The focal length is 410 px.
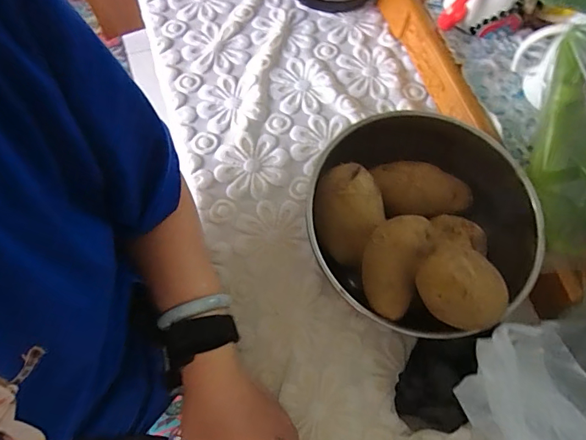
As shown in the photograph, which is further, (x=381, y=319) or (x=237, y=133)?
(x=237, y=133)

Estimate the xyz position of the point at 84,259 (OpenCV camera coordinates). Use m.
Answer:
(-0.145, 0.027, 0.288)

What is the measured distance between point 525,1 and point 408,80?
15.7 cm

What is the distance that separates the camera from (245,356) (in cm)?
43.5

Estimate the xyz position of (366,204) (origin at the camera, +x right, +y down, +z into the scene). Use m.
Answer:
(0.074, -0.016, 0.417)

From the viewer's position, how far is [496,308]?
1.054 feet

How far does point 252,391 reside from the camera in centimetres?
37.5

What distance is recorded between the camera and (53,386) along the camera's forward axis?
0.987ft

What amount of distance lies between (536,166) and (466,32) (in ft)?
0.737

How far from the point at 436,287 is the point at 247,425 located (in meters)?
0.197

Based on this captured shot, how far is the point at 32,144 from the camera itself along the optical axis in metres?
0.234

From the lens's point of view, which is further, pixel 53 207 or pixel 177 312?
pixel 177 312

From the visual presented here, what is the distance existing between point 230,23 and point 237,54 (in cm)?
5.8

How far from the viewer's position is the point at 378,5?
0.616 metres

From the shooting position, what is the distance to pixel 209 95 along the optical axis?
554 millimetres

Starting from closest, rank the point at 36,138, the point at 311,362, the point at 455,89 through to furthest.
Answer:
the point at 36,138, the point at 311,362, the point at 455,89

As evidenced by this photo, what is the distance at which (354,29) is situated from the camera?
60.2cm

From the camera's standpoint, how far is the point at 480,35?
21.27 inches

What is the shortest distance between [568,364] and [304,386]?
0.770 ft

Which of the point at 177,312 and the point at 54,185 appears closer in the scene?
the point at 54,185

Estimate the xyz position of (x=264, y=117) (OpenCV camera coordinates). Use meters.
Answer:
(-0.038, -0.133, 0.541)

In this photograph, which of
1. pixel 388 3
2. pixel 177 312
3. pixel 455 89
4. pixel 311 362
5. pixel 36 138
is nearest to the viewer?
pixel 36 138

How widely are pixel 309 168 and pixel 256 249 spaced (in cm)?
12.5
